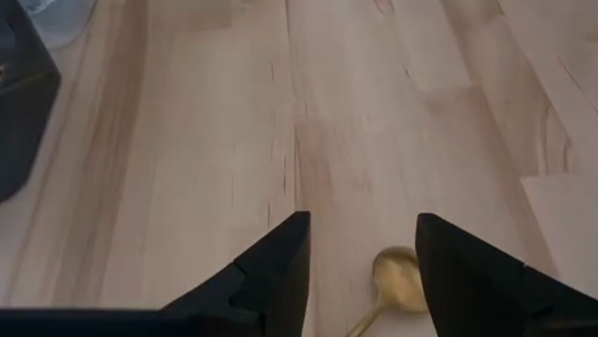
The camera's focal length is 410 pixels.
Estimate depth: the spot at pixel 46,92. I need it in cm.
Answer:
Estimated at 29.9 centimetres.
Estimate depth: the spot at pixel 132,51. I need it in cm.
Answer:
Estimated at 33.4 centimetres.
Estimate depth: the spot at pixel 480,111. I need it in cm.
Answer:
Estimated at 28.3 centimetres.
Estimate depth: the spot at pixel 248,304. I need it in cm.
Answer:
Estimated at 6.1 centimetres.
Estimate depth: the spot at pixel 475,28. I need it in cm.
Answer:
Estimated at 32.8 centimetres.
